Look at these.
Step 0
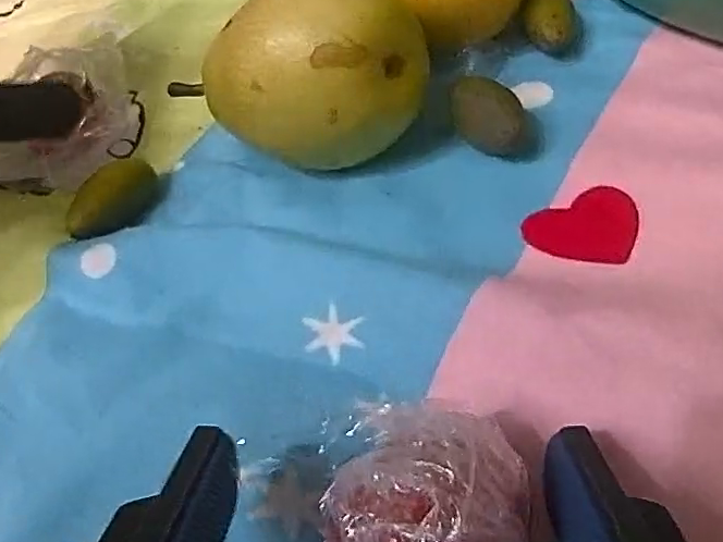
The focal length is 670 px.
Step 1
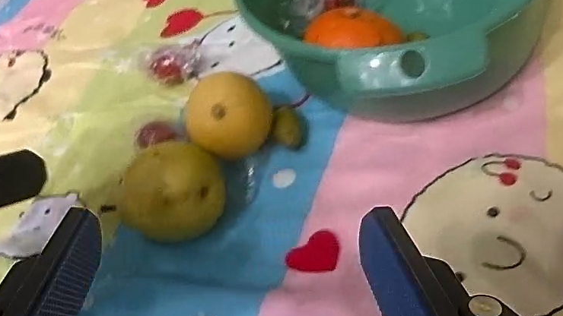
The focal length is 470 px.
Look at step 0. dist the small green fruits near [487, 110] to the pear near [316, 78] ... 4.6 cm
